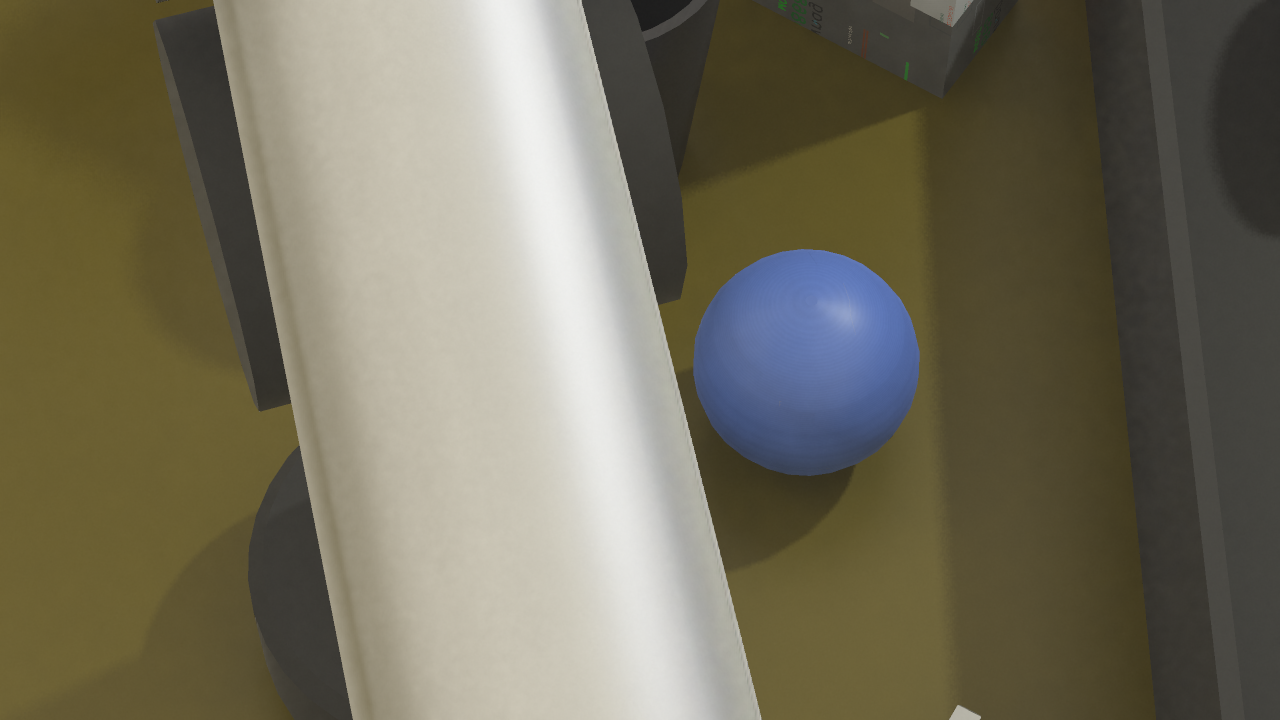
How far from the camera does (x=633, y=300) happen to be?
17.92 inches

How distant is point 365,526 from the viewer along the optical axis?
0.437 meters

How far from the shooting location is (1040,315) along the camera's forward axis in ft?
2.570

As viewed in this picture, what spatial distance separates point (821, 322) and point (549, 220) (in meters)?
0.272

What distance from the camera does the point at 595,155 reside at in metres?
0.465

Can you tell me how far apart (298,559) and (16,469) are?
97mm

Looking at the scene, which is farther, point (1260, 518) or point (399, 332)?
point (1260, 518)

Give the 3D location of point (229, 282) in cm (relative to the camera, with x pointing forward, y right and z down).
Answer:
(53.6, -7.4, -1.4)

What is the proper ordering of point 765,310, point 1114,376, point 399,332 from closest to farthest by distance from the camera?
1. point 399,332
2. point 765,310
3. point 1114,376

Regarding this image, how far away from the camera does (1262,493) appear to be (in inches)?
29.57

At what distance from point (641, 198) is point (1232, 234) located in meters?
0.294

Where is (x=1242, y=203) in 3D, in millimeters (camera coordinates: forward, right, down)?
(799, 163, -42)

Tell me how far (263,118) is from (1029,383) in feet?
1.139

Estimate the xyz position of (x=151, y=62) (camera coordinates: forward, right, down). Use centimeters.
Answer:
(82.8, -13.7, -8.3)

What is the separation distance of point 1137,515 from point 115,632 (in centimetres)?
25.8

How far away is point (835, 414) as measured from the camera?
2.353 ft

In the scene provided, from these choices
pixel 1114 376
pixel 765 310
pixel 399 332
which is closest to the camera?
pixel 399 332

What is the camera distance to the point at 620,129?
0.541m

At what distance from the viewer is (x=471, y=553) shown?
42.6 centimetres

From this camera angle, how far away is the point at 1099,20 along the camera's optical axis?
81.3 centimetres

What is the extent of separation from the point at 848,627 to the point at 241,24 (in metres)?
0.308

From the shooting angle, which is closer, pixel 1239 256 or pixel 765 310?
pixel 765 310

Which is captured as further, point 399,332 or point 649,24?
point 649,24
